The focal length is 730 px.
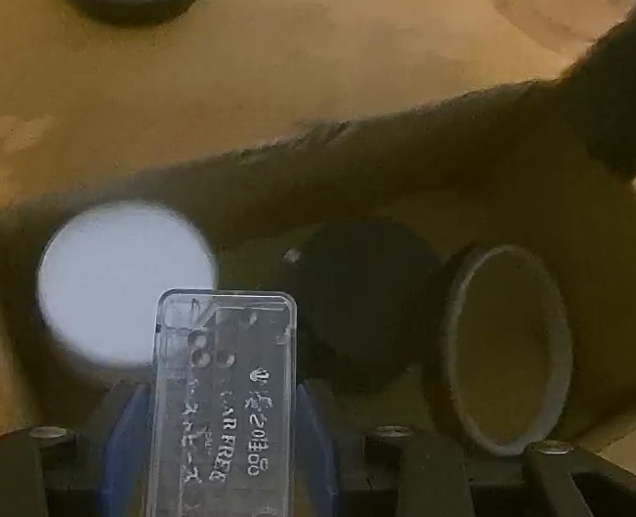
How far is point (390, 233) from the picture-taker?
26.7 cm

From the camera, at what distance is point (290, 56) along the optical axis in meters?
0.354

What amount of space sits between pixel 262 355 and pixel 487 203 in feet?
0.700

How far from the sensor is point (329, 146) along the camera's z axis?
248 millimetres

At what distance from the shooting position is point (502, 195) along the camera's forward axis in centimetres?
32.9

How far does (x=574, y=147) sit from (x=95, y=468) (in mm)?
239

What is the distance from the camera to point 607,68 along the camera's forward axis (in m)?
0.206

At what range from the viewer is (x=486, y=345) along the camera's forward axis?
0.303m

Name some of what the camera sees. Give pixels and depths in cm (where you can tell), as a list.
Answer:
- small flat rectangular case [220, 427]: 13.7 cm
- open cardboard box [601, 188]

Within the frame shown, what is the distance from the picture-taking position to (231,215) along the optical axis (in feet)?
0.862

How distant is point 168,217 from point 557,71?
0.276 meters

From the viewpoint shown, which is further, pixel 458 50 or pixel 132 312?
pixel 458 50

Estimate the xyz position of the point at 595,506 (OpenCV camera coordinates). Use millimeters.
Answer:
(37, 32, 87)

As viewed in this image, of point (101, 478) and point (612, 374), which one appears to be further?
point (612, 374)

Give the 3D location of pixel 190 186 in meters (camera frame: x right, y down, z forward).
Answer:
(-0.041, -0.024, 0.233)

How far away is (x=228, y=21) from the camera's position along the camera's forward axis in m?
0.354

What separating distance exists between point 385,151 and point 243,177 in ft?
0.197

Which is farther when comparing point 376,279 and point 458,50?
point 458,50
